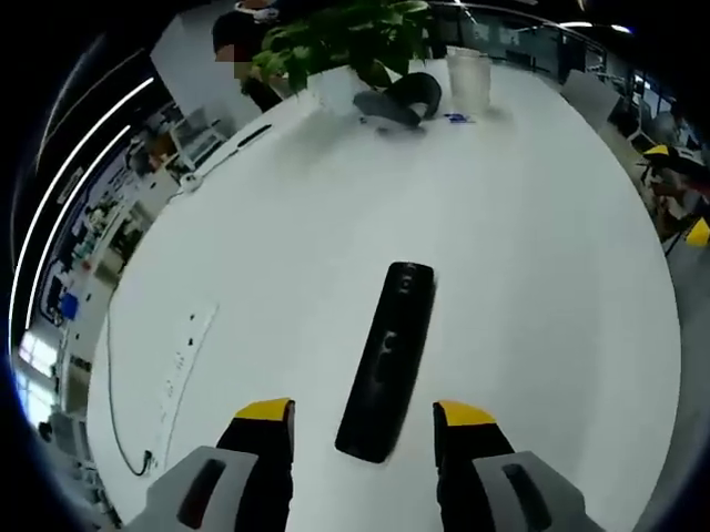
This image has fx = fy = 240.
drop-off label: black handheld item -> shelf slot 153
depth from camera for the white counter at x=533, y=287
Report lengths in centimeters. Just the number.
16.5
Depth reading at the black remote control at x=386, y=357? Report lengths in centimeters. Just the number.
15.8
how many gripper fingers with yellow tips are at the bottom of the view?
two
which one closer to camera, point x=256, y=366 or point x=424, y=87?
point x=256, y=366
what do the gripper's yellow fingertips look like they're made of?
plastic or rubber, by the look
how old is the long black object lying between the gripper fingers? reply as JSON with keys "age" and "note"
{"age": null, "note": "can't tell its age from the photo"}
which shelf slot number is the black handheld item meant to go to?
slot 153
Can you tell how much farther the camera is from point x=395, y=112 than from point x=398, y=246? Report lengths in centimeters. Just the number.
6.0
